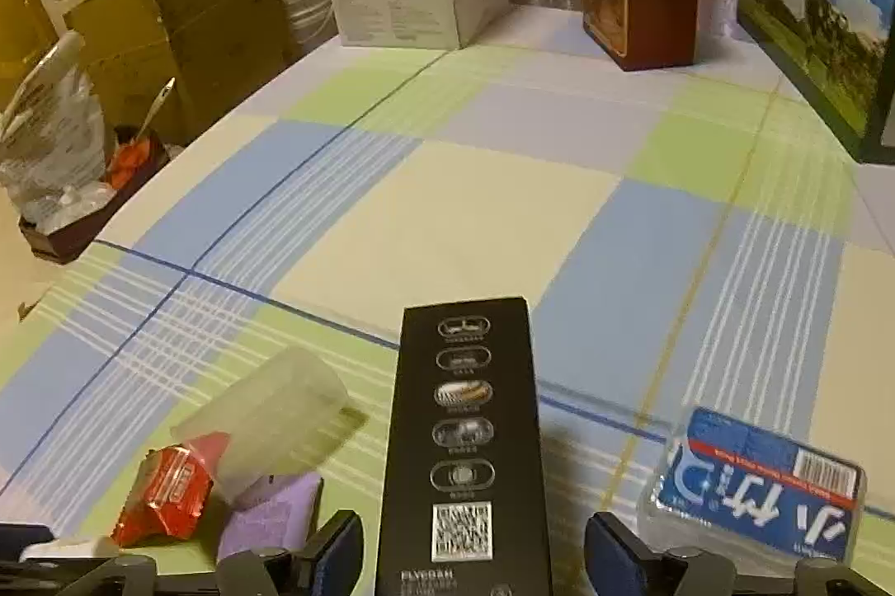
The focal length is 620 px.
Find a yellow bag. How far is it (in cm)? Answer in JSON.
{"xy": [1, 24], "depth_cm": 90.5}
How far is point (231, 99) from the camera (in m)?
1.086
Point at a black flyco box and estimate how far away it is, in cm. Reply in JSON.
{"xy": [463, 585], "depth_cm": 12.1}
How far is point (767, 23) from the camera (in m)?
0.449
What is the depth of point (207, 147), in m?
0.457
